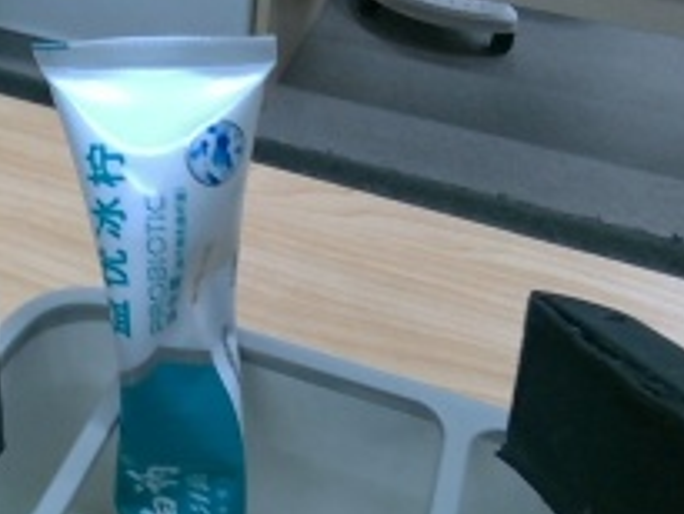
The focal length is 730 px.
Compare the depth of pixel (458,211) and the grey holder at (425,438). Which is farther?
[A] the grey holder at (425,438) [B] pixel (458,211)
[B]
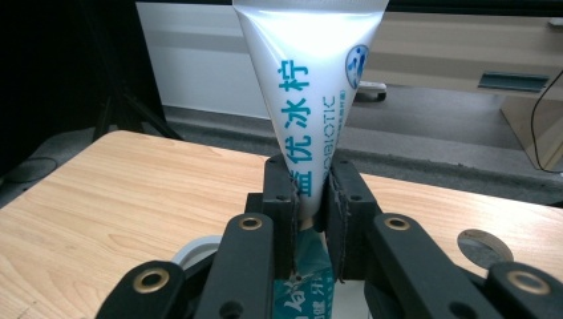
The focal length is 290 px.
Compare the depth of pixel (487,197) and the white tube at (306,85). Which is farther?
[A] the white tube at (306,85) [B] pixel (487,197)
[B]
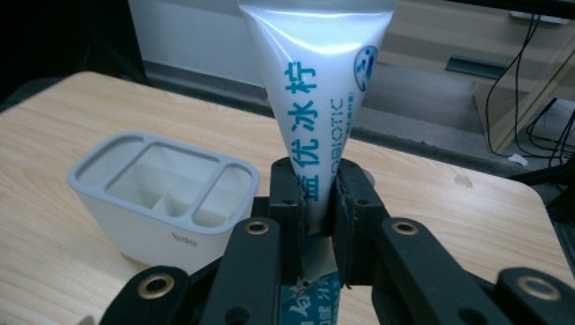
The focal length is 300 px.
Compare the depth of the white holder at (163,197) and the upright toothpaste tube at (315,88). Which is farther?
[A] the white holder [B] the upright toothpaste tube
[A]
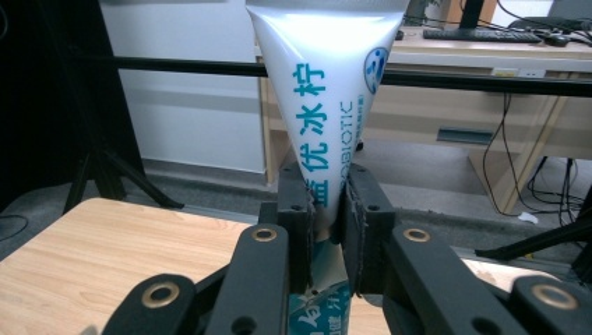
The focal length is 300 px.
Compare the depth of pixel (185,45) and the tube at (317,105). Which is farther?
[A] pixel (185,45) [B] the tube at (317,105)
[A]
